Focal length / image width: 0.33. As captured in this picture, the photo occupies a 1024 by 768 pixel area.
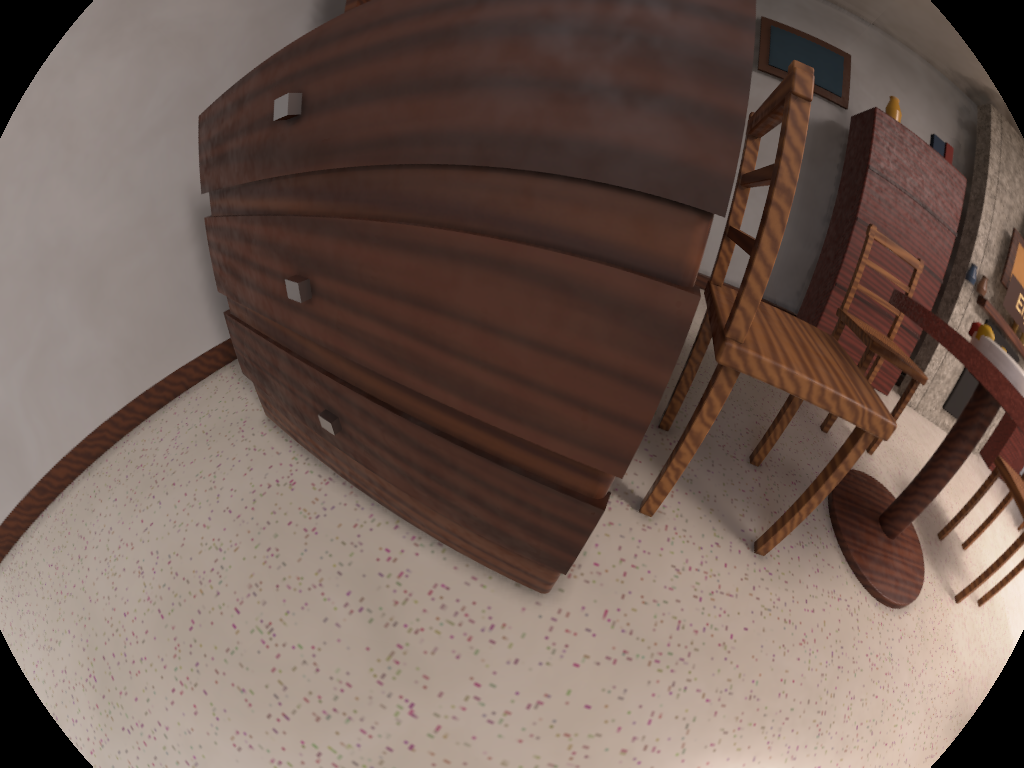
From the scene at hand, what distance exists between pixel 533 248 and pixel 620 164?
95 millimetres

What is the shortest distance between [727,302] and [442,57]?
72.0cm

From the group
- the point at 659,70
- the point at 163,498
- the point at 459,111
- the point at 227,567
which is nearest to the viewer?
the point at 659,70

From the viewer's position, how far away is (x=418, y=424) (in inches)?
17.65

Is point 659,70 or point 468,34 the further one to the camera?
point 468,34

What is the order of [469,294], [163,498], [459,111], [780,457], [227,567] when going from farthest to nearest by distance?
[780,457] → [163,498] → [227,567] → [469,294] → [459,111]

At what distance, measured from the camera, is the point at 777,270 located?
2.160m

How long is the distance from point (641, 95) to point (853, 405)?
61.0 centimetres

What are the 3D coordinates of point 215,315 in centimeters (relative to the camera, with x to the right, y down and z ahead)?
(-112.7, -26.0, 93.9)

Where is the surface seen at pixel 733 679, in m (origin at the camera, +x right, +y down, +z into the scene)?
(0.458, 0.611, 0.409)

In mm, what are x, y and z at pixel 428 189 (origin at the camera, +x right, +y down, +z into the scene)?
(-77, -180, 275)

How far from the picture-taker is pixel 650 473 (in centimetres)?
88.4

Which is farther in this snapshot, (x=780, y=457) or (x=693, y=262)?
(x=780, y=457)

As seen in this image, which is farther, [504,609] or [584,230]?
[504,609]

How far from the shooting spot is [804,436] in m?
1.074

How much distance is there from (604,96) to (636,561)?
80.3 centimetres

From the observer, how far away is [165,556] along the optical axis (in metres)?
0.440

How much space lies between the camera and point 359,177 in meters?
0.299

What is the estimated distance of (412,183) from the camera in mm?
278

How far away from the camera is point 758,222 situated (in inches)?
81.08

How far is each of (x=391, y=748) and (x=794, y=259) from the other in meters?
3.489

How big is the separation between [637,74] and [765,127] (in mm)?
611

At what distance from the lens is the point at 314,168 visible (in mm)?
305
